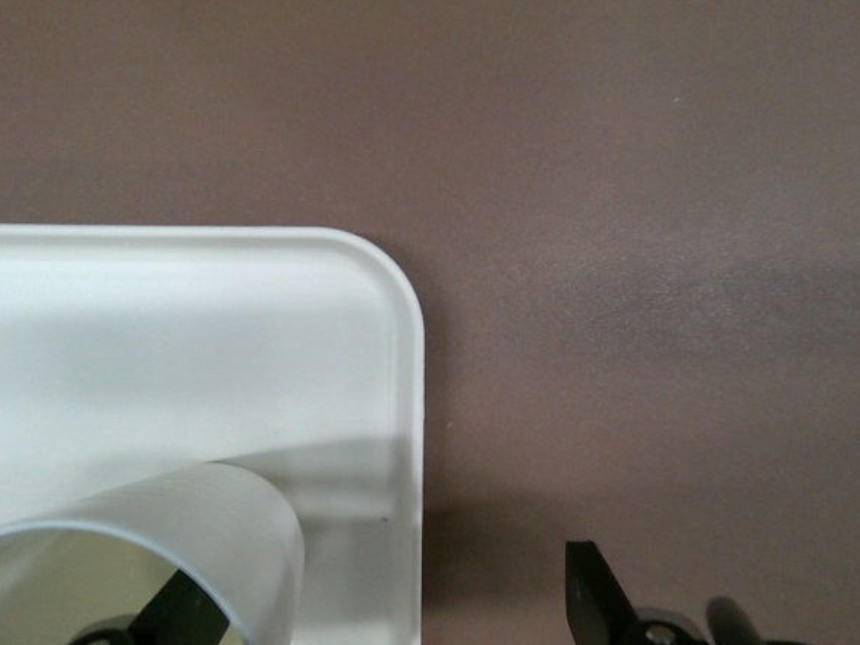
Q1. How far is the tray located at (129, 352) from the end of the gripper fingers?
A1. Approx. 108 millimetres

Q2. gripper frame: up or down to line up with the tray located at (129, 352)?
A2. Up

